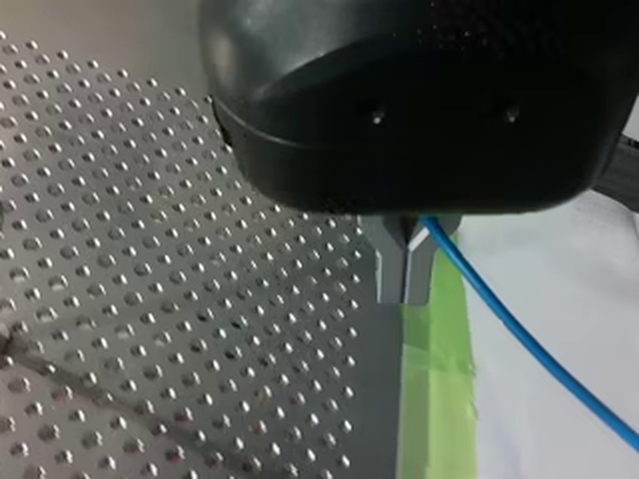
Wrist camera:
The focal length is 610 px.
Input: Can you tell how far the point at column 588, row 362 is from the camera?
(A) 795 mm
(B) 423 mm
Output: (B) 423 mm
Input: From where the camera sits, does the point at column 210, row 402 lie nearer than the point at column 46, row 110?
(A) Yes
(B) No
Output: (A) Yes
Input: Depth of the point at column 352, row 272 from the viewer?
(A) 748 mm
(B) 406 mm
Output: (B) 406 mm
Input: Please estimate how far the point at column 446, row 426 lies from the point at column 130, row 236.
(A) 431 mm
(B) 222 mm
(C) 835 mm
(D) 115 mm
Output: (B) 222 mm
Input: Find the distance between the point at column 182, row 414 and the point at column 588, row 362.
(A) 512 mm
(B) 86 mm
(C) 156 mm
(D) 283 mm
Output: (D) 283 mm
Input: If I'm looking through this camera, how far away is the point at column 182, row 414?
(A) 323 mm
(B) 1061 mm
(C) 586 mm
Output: (A) 323 mm
